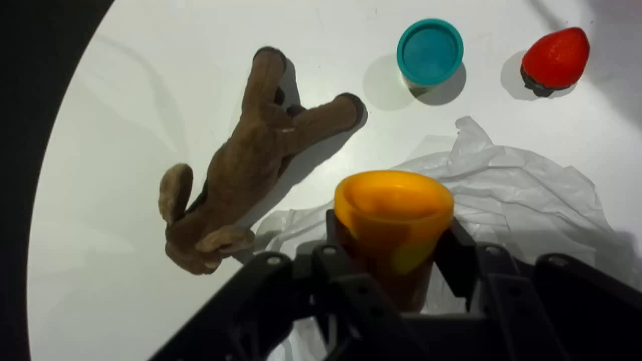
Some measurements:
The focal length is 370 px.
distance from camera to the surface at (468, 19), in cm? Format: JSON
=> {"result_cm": 33.5}
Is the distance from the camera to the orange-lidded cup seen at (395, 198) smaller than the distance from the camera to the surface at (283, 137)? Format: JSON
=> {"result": true}
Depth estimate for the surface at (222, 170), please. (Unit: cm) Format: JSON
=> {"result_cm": 30.4}
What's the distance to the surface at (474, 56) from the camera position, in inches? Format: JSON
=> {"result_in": 13.2}
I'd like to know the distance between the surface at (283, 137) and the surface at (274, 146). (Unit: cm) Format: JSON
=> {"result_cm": 1.0}
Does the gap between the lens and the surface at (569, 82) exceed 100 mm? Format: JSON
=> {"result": true}
